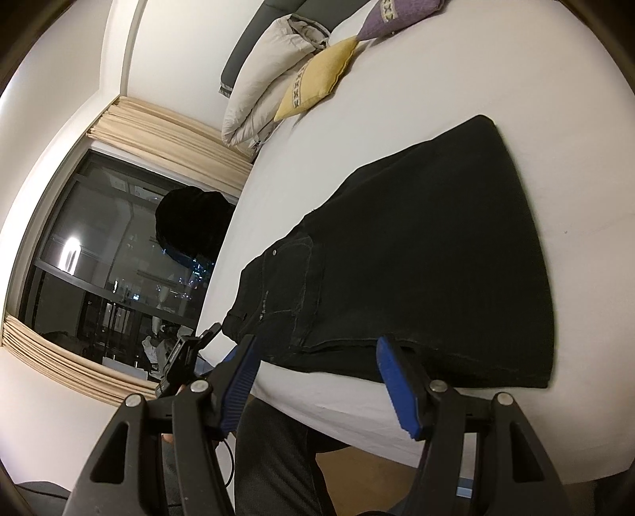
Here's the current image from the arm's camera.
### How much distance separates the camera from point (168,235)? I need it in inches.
72 inches, roughly.

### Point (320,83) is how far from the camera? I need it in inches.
Its depth is about 27 inches.

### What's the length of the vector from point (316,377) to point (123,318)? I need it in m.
My estimate is 3.23 meters.

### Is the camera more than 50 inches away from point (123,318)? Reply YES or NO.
YES

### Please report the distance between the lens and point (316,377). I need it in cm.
Estimated at 26 centimeters.

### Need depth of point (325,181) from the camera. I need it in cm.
The depth is 43 centimeters.

